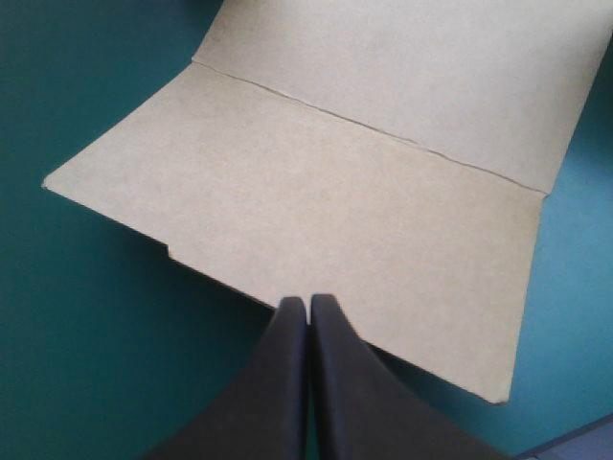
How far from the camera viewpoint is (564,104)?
0.198 m

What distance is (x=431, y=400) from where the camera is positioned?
182 mm

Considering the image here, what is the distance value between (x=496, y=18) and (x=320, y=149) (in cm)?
9.8

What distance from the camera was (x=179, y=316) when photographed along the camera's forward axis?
0.204 m

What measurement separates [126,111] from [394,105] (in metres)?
0.126

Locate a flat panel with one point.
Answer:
(316, 201)

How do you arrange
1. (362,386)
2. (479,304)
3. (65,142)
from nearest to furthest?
(362,386) → (479,304) → (65,142)

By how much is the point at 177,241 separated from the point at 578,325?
0.499 feet

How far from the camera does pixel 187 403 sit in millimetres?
195

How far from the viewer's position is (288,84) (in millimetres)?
219

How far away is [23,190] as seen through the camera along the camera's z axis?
0.749ft

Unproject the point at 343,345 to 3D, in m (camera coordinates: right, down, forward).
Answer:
(0.008, 0.027, 0.090)

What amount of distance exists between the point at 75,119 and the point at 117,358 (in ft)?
0.379

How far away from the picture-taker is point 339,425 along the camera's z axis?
0.066 metres

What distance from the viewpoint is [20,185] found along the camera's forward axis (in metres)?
0.229

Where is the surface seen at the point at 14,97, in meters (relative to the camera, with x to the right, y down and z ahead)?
(-0.144, -0.055, 0.240)

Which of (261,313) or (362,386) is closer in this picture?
(362,386)

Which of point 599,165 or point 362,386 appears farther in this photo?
point 599,165
